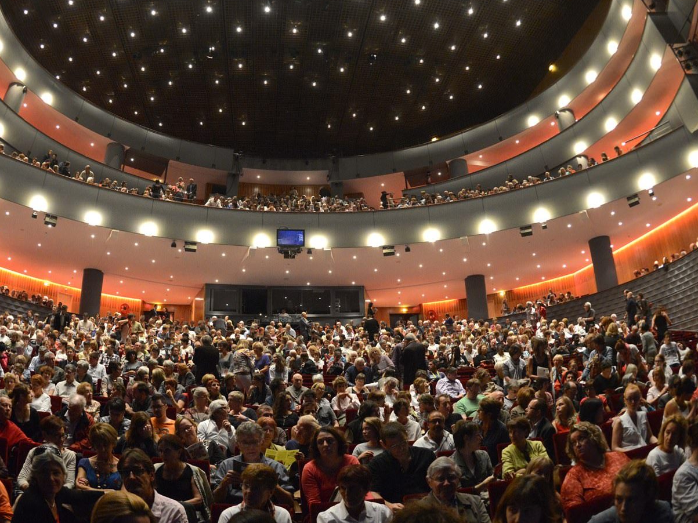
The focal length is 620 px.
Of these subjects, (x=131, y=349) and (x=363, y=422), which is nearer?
(x=363, y=422)

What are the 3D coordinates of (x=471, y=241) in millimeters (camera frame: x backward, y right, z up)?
(-19896, 3889, 641)

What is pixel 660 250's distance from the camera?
19224 mm

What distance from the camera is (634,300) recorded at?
14.0 m

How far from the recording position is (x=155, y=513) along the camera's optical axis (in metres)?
3.16

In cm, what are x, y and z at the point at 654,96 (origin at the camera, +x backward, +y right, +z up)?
(-1851, 895, 485)

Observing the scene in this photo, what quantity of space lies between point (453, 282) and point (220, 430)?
19.2 metres

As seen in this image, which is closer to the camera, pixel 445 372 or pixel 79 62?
pixel 445 372

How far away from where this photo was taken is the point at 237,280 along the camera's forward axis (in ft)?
73.8

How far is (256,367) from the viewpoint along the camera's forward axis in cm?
1003

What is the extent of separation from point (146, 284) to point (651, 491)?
22.1 metres

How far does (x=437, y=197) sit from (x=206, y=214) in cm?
789

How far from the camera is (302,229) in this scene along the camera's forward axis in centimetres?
2040

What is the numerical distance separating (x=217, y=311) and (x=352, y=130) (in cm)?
1014

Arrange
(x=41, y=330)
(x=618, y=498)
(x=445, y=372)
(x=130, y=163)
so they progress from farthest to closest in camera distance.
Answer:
(x=130, y=163), (x=41, y=330), (x=445, y=372), (x=618, y=498)

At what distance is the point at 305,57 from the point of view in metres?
23.0

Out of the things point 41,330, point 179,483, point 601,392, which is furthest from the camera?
point 41,330

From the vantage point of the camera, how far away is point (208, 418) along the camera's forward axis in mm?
5746

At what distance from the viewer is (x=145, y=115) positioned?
25526mm

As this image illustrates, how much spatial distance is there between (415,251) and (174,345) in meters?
9.78

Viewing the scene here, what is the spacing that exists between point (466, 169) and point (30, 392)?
21798 mm

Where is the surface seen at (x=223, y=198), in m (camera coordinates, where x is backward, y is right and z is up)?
(-22.42, -4.61, 2.30)
